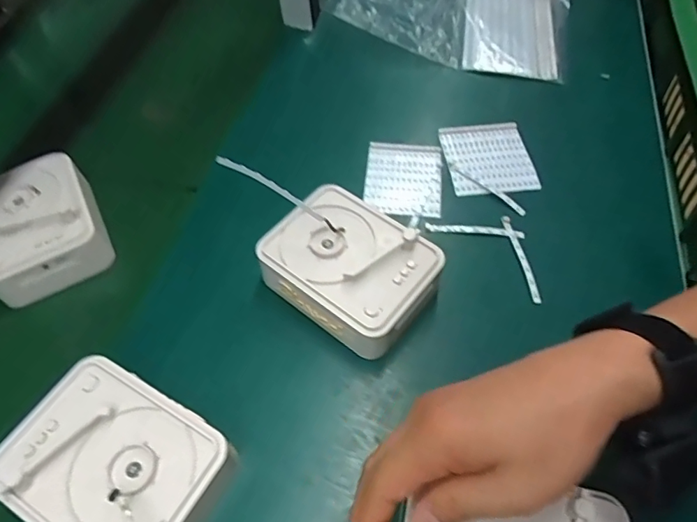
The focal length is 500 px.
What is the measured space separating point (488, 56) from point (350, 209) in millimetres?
293

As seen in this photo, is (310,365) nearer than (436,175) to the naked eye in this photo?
Yes

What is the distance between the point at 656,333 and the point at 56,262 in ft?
1.431

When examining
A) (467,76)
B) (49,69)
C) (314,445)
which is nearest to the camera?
(314,445)

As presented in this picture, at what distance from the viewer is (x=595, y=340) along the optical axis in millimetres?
265

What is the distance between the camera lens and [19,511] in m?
0.292

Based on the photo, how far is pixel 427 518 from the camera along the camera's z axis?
0.817ft

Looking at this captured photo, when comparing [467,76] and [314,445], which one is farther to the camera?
[467,76]

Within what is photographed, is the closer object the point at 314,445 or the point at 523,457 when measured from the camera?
the point at 523,457

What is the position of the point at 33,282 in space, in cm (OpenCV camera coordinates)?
(-26.4, 1.8, 41.8)

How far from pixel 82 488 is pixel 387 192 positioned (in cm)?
33.5

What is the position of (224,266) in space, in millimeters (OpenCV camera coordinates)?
(-114, 5, 458)

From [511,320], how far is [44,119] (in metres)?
0.778

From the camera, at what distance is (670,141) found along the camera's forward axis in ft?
1.743

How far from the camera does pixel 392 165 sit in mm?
498

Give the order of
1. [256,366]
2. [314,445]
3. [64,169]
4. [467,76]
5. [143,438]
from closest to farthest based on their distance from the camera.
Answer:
[143,438] → [314,445] → [256,366] → [64,169] → [467,76]

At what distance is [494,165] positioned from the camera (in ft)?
1.627

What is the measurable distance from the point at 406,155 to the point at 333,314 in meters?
0.212

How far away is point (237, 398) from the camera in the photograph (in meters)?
0.377

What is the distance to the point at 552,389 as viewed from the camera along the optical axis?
9.73 inches

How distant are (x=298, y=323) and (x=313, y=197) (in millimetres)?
107

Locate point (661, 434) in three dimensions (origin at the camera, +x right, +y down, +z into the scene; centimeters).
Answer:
(16.2, 9.0, 25.9)

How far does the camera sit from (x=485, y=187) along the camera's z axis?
18.78 inches
